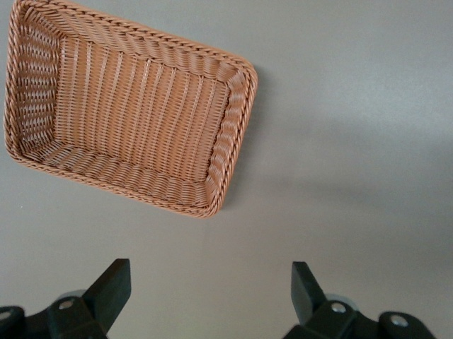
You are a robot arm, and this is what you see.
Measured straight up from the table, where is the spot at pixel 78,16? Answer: ~53 mm
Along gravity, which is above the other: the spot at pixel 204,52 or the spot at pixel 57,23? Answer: the spot at pixel 204,52
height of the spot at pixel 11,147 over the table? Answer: ~58 mm
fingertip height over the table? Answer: ~315 mm
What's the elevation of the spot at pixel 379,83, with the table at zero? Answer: ~0 mm
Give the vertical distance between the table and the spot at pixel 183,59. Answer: ~28 mm
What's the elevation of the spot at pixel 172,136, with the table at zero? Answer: ~0 mm
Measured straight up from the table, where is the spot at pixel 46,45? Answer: ~19 mm
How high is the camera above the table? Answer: ~456 mm
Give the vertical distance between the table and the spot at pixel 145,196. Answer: ~55 mm
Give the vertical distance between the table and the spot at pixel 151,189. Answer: ~39 mm
